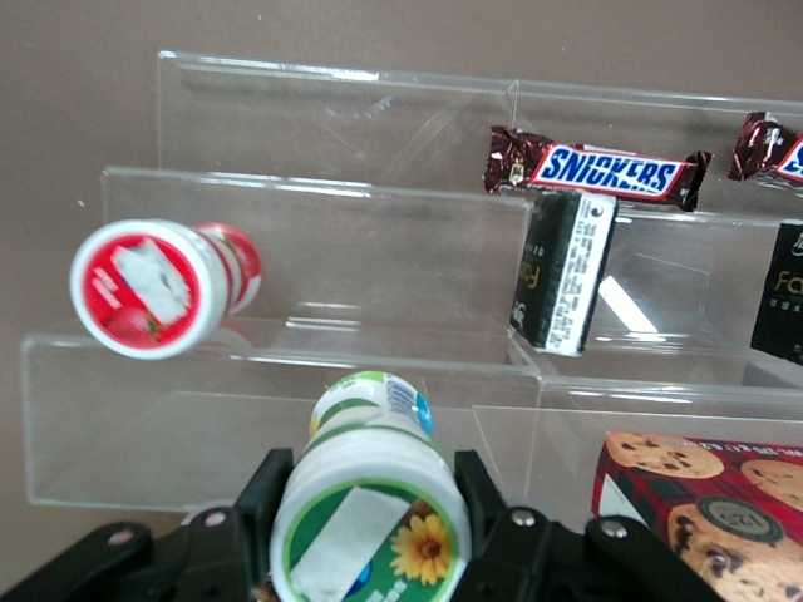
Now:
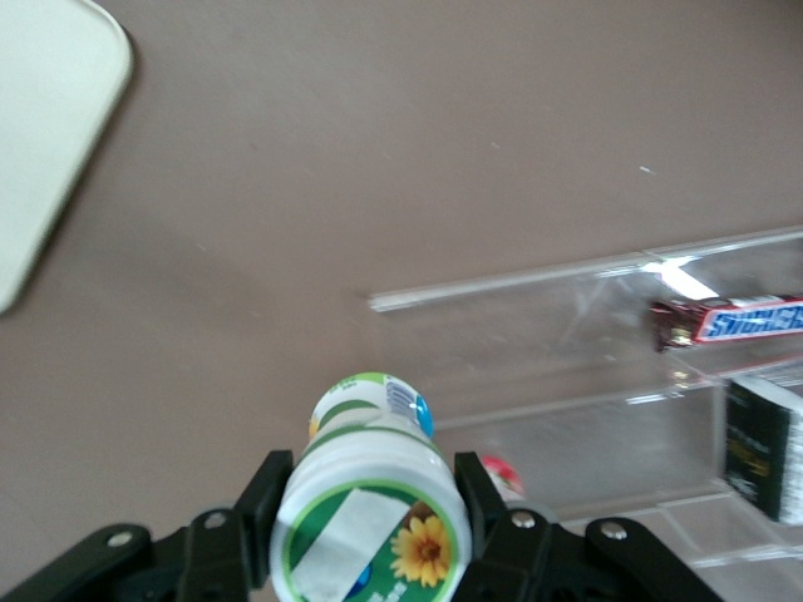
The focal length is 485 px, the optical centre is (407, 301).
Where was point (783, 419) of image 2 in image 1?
[569, 207]
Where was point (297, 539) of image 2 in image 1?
moved
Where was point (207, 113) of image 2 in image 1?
out of view
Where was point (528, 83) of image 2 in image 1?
out of view
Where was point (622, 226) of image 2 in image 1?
[487, 47]
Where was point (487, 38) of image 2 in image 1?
out of view
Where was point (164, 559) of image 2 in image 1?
on the gripper
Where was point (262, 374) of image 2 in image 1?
[16, 115]
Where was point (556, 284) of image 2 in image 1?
[396, 95]
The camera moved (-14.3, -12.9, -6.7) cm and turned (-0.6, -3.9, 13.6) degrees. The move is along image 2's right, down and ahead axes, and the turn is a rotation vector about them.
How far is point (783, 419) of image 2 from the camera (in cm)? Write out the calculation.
In image 1: (569, 207)
Lens distortion: small
Without the rotation = (569, 207) rotated by (0.6, 3.9, -13.6) degrees = (578, 159)
Disparity in y = 159 - 419 = -260 px
Pixels from centre = 159 - 301 = -142 px
Depth = (focal length * move down - pixels from centre * move ahead) / disparity = (485 * (-12.9) - (-142) * (-6.7)) / (-260) = (-6256.5 - 951.4) / (-260) = -7207.9 / (-260) = 27.7 cm
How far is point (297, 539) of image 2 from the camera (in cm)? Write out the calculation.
In image 1: it moved, so can't triangulate
Depth by eye ~ 12.3 cm
